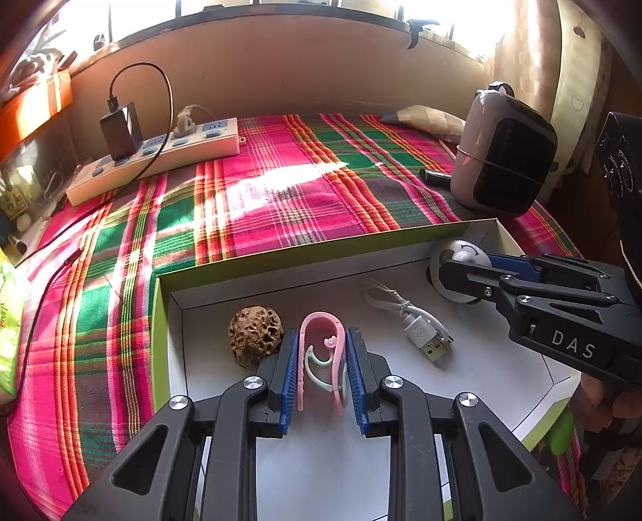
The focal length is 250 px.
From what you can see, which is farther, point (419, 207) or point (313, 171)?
point (313, 171)

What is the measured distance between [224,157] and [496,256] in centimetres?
28.5

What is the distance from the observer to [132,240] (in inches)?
6.49

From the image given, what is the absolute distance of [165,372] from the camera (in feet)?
0.292

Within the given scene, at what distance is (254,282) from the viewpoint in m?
0.134

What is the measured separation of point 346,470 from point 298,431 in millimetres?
31

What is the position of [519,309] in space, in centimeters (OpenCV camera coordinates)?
(7.9, 1.5, 7.5)

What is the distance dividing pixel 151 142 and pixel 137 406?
0.305m

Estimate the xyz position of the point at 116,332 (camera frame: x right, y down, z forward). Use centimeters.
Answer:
(-13.5, 3.9, 11.8)

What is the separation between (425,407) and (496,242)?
0.167 metres

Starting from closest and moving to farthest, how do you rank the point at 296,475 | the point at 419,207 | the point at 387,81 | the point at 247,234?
the point at 296,475
the point at 247,234
the point at 419,207
the point at 387,81

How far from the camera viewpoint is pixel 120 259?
152 millimetres

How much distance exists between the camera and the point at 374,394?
0.072 meters

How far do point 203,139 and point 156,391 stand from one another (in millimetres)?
259

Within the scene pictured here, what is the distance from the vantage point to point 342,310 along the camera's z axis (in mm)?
143

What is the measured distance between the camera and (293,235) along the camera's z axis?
0.178 meters

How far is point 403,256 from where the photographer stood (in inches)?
6.30

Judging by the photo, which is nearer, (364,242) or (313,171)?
(364,242)

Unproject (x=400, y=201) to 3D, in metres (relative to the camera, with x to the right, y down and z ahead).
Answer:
(0.074, -0.066, 0.216)

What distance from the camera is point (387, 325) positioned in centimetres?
13.9

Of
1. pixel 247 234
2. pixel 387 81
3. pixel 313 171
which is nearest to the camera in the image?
pixel 247 234

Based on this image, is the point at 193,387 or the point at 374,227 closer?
the point at 193,387

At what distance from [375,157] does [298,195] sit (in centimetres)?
13.1
